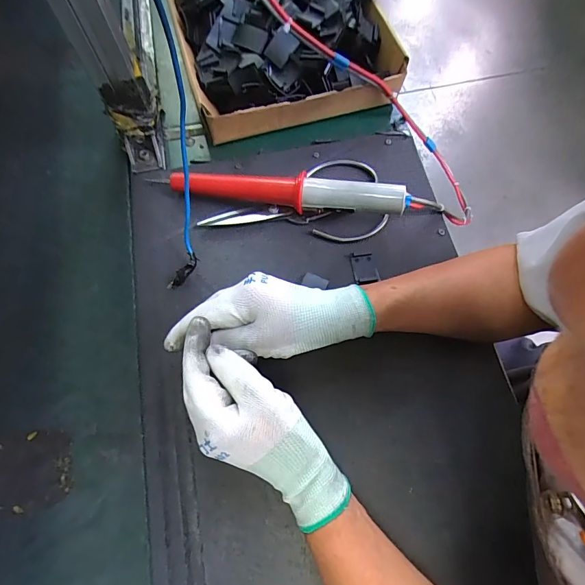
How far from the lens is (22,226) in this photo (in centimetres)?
44.0

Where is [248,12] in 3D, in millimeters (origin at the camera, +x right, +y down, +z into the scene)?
(-52, -332, 457)

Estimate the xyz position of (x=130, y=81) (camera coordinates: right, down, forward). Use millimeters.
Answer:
(-167, -216, 395)

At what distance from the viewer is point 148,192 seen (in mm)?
445

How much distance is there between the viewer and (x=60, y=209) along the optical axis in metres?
0.44

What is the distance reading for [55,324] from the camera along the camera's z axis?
39.3 cm

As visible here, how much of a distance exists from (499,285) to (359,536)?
0.23 metres

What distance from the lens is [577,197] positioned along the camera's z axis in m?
1.56

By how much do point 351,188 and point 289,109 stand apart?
0.416ft

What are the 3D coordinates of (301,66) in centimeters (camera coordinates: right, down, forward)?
(1.0, -25.9, 44.2)

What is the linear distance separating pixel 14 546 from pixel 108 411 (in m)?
0.13

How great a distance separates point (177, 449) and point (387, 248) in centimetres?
28.9

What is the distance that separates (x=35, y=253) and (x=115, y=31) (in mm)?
244

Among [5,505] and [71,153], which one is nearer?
[5,505]

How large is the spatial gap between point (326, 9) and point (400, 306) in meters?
0.39

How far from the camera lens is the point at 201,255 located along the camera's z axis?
410 millimetres

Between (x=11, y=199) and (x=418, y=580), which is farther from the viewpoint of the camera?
(x=11, y=199)

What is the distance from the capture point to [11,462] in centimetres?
34.6

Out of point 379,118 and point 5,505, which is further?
point 379,118

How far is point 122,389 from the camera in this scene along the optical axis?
0.36 metres

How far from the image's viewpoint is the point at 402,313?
33.4 centimetres

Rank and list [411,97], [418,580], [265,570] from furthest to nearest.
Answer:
[411,97]
[265,570]
[418,580]

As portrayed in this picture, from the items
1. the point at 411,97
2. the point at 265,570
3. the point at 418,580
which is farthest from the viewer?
the point at 411,97
